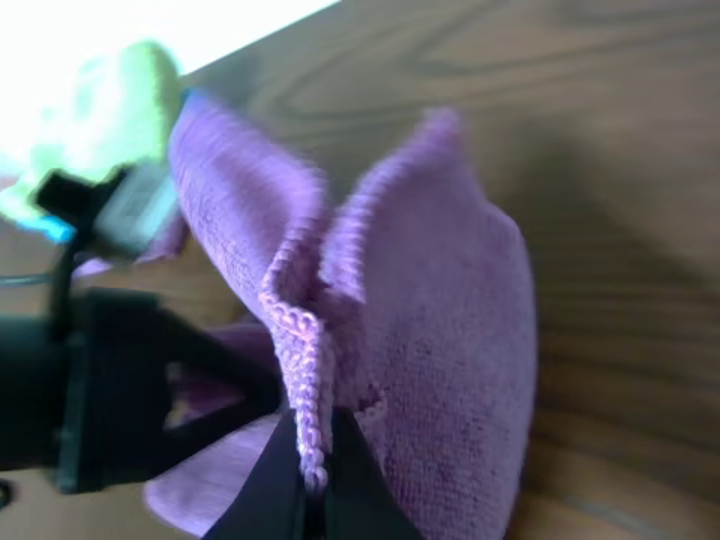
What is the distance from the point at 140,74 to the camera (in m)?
0.350

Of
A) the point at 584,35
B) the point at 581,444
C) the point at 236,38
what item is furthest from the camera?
the point at 236,38

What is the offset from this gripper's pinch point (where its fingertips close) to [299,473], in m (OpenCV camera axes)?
(0.001, -0.006, -0.027)

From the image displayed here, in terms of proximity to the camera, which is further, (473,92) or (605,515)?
(473,92)

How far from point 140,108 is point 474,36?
23.6 cm

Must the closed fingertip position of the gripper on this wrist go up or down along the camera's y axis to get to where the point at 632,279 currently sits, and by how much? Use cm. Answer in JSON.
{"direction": "up", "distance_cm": 3.1}

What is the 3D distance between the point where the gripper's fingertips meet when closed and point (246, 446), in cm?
13.7

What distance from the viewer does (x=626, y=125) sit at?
0.689 feet

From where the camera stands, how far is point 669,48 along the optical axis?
0.215m

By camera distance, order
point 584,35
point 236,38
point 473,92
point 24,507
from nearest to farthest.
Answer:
point 584,35 < point 473,92 < point 24,507 < point 236,38

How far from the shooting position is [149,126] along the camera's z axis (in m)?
0.339

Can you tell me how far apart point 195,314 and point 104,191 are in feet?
0.452

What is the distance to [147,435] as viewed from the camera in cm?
16.8

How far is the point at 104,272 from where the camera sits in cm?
40.2

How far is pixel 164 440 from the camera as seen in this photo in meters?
0.176

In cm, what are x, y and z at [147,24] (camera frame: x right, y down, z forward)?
(-22.5, -26.0, 49.2)

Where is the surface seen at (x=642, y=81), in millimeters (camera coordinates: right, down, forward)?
(118, -79, 215)

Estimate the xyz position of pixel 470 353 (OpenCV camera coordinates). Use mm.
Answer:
(34, 26, 159)

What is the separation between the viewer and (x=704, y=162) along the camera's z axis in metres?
0.188

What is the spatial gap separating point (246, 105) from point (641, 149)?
301 millimetres

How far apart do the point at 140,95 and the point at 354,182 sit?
0.619 feet

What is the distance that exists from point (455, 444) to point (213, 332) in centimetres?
14.0

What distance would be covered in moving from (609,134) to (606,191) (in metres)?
0.028

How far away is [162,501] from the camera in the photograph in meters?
0.211

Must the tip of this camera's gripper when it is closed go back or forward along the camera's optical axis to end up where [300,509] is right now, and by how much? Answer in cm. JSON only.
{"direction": "back", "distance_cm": 3.2}

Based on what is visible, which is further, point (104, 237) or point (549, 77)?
point (549, 77)
